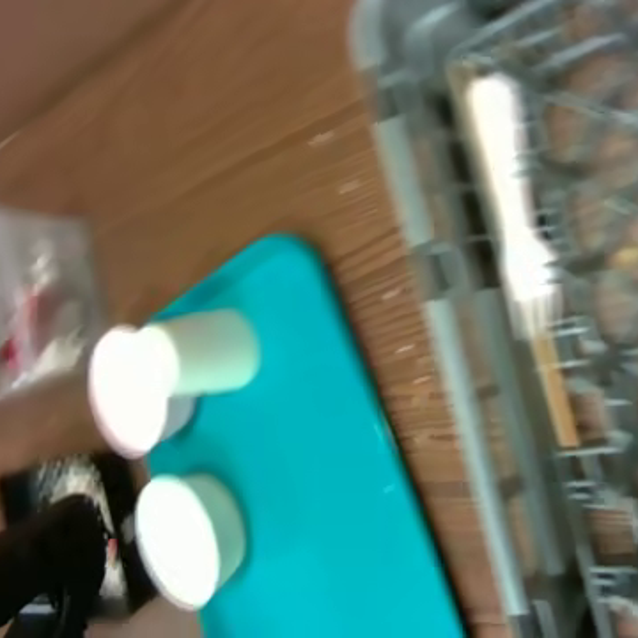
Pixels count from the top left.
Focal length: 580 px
Q1. In gripper terms, how much left/right and up/down until the tool tip points at the teal tray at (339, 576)?
A1. Left: 30 mm / down: 321 mm.

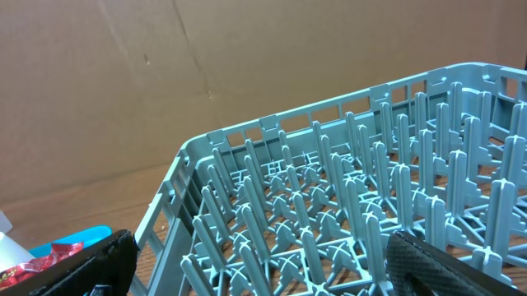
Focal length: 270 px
Q2. In gripper terms, how much left/right and up/down until the tool tip points at the red wrapper?
A2. Left: 294 mm / down: 235 mm.

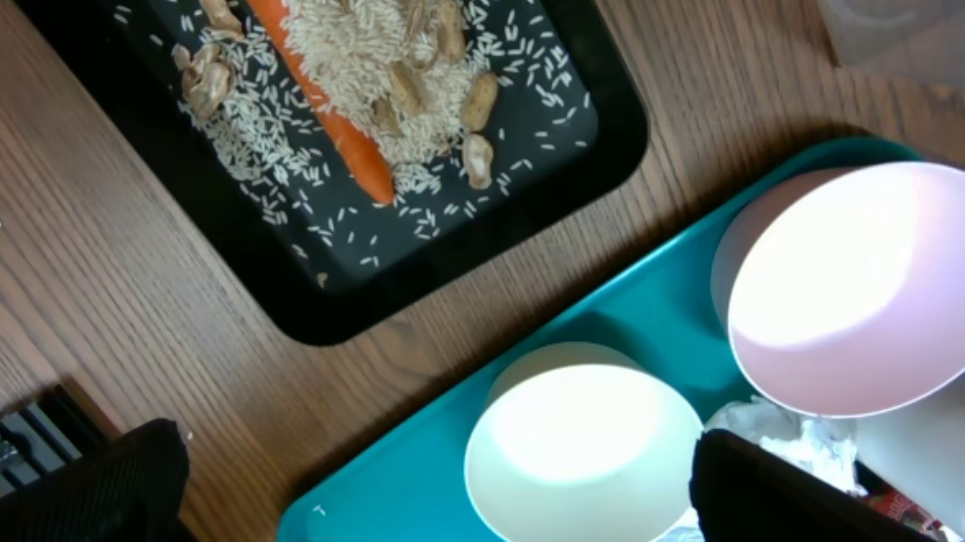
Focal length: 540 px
Q3. In gripper terms, how much left/right and up/down until the tool tip points at the carrot?
A3. Left: 69 mm / up: 72 mm.

